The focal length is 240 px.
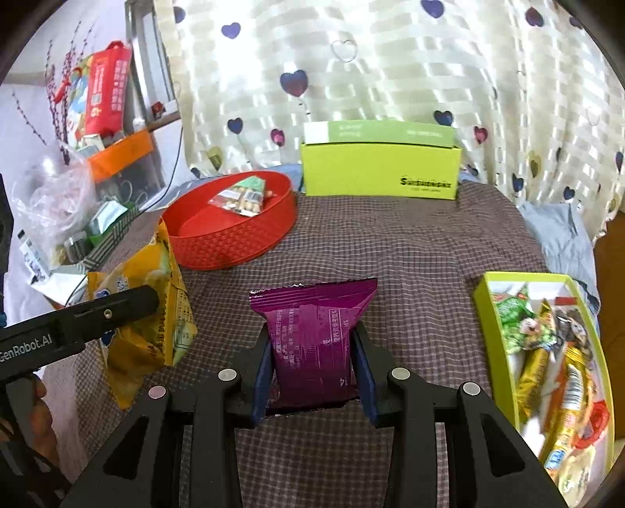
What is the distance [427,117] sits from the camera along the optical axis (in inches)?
15.89

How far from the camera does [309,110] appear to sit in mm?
450

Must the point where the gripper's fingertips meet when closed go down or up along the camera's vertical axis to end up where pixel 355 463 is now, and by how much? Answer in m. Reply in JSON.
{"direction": "down", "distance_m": 0.104}

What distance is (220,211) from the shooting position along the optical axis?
1.316 ft

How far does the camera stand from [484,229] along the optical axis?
0.28 meters

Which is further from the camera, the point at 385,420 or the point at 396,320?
the point at 396,320

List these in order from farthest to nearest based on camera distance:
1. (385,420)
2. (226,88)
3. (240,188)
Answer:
1. (226,88)
2. (240,188)
3. (385,420)

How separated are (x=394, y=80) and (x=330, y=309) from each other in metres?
0.51

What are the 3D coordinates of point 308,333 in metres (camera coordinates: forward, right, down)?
(0.101, -0.001, 0.030)

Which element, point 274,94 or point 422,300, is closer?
point 422,300

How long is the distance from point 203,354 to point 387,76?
577 mm

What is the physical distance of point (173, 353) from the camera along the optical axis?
0.13 meters

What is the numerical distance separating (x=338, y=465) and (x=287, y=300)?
0.13 metres

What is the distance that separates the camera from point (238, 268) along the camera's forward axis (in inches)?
11.22

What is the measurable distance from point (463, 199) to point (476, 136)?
9.42 inches

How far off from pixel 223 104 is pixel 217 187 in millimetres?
246

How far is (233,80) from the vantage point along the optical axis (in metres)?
0.41

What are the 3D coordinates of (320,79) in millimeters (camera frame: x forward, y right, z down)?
(382, 17, -379)

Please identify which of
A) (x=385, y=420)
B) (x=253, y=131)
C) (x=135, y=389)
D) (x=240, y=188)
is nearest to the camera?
(x=385, y=420)

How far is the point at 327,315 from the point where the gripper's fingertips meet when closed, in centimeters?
2.8

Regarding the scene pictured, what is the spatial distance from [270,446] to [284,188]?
1.170 ft

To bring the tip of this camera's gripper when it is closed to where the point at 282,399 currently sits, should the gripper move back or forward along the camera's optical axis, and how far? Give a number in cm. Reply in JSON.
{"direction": "back", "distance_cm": 3.4}

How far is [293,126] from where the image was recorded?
19.40 inches

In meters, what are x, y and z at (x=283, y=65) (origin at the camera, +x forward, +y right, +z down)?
(0.370, -0.059, -0.420)

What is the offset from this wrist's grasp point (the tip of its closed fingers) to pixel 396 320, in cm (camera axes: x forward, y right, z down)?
(8.0, 7.7, 1.5)

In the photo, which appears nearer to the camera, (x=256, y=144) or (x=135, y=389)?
(x=135, y=389)

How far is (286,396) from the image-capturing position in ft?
0.31
